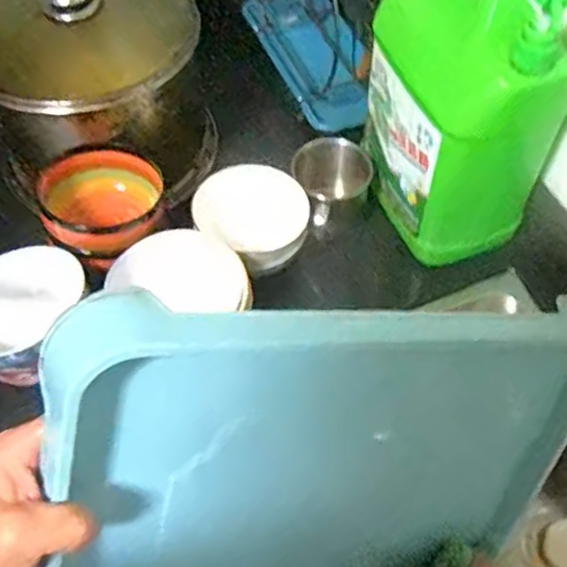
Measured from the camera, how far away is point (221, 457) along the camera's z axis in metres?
0.40

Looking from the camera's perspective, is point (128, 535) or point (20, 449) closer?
point (20, 449)

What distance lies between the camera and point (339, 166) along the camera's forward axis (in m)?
0.70

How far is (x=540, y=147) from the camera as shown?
22.74 inches

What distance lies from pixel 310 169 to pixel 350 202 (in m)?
0.07

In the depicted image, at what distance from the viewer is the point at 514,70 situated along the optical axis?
0.50 meters

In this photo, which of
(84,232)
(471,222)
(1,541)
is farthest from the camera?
(471,222)

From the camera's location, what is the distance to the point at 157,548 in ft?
1.33

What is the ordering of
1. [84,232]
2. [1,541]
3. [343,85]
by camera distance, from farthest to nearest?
1. [343,85]
2. [84,232]
3. [1,541]

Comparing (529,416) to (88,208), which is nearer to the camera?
(529,416)

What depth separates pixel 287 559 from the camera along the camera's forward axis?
1.566 feet

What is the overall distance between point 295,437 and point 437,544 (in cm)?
20.6

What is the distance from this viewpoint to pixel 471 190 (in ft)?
1.98

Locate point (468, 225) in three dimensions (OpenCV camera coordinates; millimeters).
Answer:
(190, -59, 648)

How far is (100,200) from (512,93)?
0.40 m

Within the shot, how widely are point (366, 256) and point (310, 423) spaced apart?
30.9cm

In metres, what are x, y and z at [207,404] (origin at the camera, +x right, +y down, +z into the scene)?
(-0.042, 0.068, 0.372)

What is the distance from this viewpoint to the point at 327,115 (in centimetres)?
79.7

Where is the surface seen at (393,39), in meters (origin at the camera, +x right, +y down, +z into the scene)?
(0.103, -0.226, 0.594)

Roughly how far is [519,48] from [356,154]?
23.8cm

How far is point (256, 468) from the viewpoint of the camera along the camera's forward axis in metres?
0.42

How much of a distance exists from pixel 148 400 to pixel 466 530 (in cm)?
32.5
